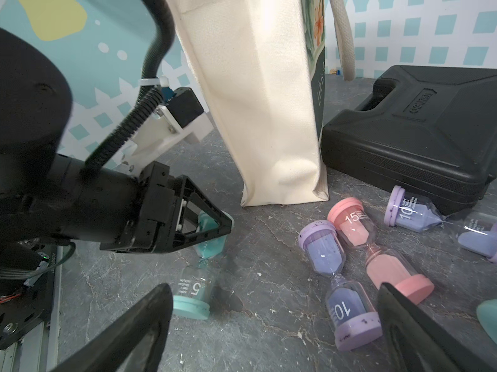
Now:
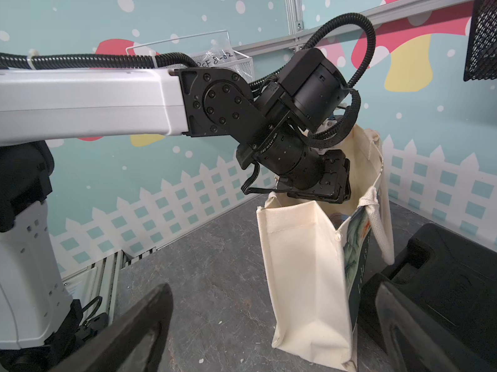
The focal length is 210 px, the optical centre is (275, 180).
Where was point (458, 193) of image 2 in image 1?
[422, 41]
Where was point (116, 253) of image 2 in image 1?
hidden
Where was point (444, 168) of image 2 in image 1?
[407, 15]
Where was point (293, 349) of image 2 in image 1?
[262, 198]
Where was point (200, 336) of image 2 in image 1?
hidden
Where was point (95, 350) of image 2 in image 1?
on the gripper
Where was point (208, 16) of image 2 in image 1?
out of view
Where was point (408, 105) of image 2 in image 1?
out of view
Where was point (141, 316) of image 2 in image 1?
on the gripper
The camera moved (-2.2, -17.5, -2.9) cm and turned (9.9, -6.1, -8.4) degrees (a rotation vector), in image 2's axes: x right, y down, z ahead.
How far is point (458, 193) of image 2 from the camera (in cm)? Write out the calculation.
Match in image 1: (422, 41)
Lens distortion: small, but non-square pixels can throw off triangulation
Depth by eye ≈ 47.3 cm
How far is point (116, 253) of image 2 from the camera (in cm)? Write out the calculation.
Match in image 1: hidden, so can't triangulate
Depth by eye ≈ 63.0 cm
